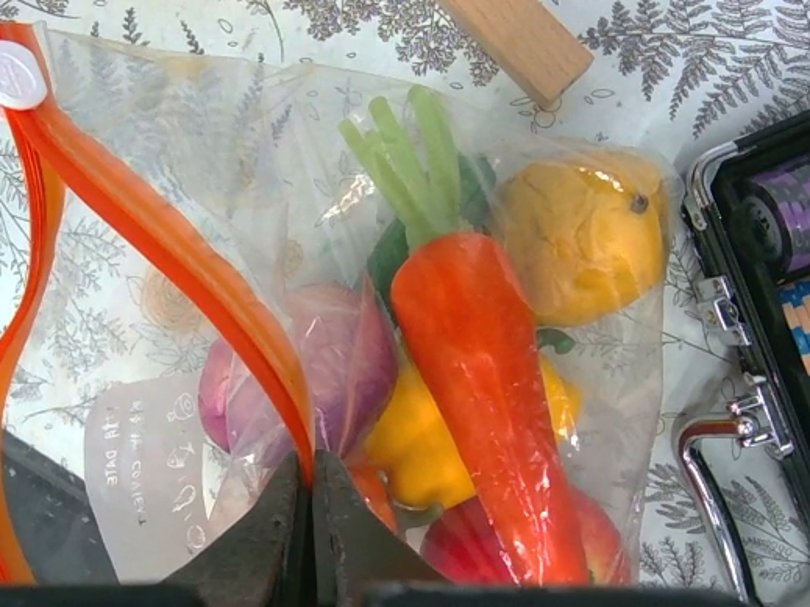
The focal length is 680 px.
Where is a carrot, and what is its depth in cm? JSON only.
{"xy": [458, 297], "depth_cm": 20.8}
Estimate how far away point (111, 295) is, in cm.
34.6
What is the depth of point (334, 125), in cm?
29.8
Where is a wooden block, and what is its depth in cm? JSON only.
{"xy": [526, 39], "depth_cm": 28.0}
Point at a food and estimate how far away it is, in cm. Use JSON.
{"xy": [582, 203], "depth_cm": 21.8}
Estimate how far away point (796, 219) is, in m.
0.237
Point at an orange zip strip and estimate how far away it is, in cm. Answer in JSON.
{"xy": [131, 209], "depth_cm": 13.1}
